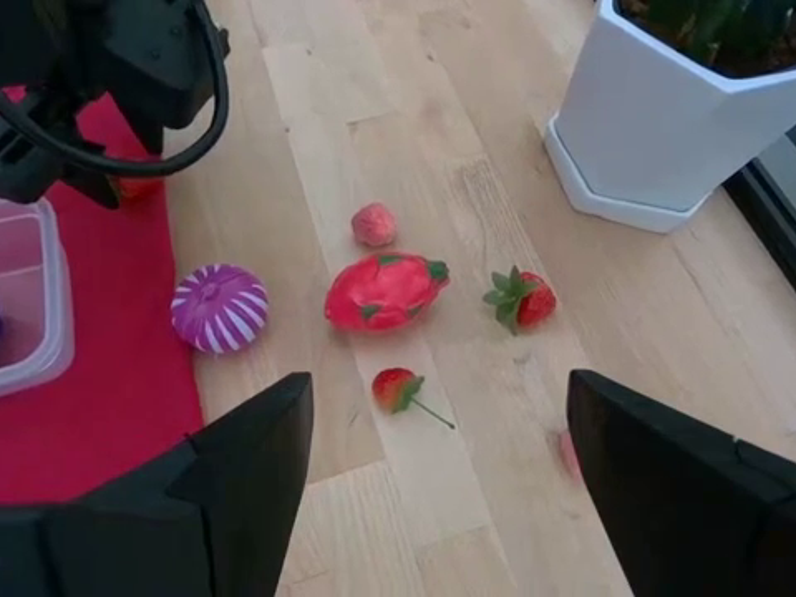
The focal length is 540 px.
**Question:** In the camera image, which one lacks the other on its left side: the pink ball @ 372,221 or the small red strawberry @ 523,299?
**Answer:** The pink ball.

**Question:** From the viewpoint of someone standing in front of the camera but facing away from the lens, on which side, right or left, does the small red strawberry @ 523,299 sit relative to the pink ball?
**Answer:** Right.

